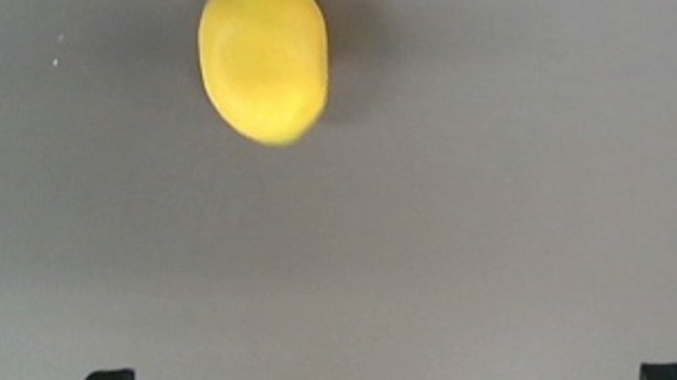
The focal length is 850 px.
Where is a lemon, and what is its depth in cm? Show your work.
Location: (260, 23)
Edges: (201, 53), (326, 53)
Size in pixels = 326 − 201 = 125 px
Real size ≈ 5.9 cm
Depth = focal length × real size / size in pixels = 850 × 5.9 / 125 = 40.1 cm
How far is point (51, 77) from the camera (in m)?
0.460
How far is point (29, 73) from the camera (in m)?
0.459
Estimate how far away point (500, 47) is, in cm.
45.2
